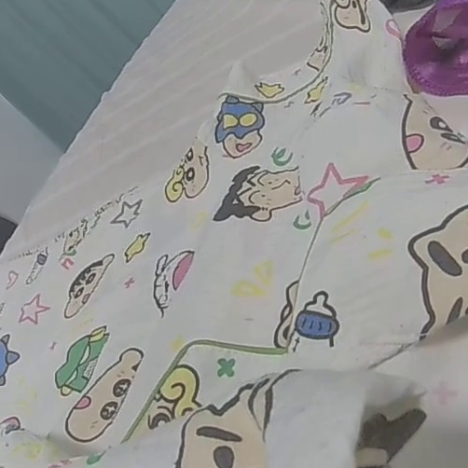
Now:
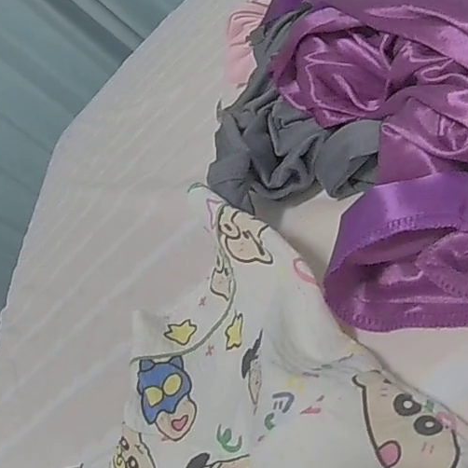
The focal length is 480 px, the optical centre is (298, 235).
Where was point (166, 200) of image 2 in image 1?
[291, 6]
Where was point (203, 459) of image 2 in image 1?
[253, 169]
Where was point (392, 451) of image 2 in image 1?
[417, 141]
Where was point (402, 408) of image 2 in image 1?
[436, 125]
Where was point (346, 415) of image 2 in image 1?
[389, 110]
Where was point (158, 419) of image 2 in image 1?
[226, 139]
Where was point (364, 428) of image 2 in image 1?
[399, 122]
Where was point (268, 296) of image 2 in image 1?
[355, 56]
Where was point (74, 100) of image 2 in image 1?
out of view
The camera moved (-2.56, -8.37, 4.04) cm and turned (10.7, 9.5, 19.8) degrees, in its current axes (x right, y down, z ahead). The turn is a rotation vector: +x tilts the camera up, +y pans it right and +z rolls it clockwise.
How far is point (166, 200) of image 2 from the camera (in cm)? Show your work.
Same point in image 1: (291, 6)
Lens distortion: too large to triangulate
Depth ≈ 45.2 cm
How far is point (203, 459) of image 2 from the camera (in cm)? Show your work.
Same point in image 1: (253, 169)
Lens distortion: too large to triangulate
Depth ≈ 23.9 cm
